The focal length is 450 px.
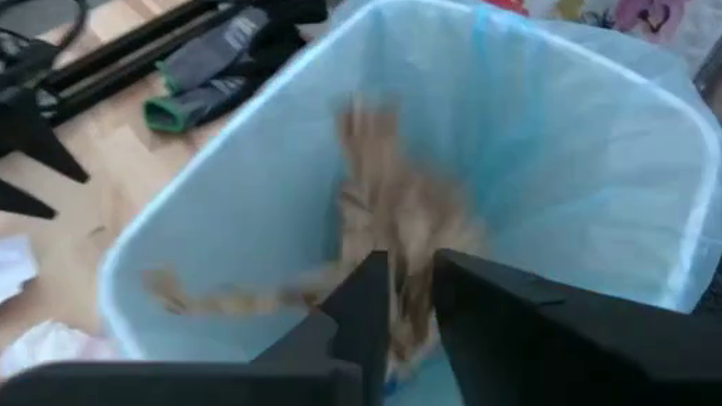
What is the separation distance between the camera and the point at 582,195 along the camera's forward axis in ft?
0.787

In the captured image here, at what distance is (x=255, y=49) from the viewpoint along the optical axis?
582mm

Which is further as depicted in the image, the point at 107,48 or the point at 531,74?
the point at 107,48

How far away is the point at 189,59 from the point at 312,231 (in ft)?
1.357

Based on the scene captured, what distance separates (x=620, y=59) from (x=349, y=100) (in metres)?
0.137

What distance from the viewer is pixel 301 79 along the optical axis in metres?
0.216

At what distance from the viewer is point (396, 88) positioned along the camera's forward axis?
0.265 metres

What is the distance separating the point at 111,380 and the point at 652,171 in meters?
0.228

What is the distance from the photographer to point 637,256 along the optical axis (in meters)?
0.186

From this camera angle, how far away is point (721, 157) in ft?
0.603

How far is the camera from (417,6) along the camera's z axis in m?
0.237

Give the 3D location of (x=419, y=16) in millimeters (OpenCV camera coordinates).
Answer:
(31, -101, 239)

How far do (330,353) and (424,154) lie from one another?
10.19 inches

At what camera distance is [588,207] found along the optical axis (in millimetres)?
236

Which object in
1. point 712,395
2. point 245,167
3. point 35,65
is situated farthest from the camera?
point 35,65

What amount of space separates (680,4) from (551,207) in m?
0.969

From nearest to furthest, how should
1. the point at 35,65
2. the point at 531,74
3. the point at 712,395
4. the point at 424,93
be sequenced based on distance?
the point at 712,395, the point at 531,74, the point at 424,93, the point at 35,65

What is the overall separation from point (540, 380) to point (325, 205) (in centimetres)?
22.9

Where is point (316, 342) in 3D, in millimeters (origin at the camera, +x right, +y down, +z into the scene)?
(-6, 19, 63)

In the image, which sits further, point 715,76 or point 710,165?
point 715,76

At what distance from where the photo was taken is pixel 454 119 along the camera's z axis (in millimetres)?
282

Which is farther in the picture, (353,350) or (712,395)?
(353,350)

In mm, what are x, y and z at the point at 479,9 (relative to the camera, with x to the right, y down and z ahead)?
(62, -101, 231)
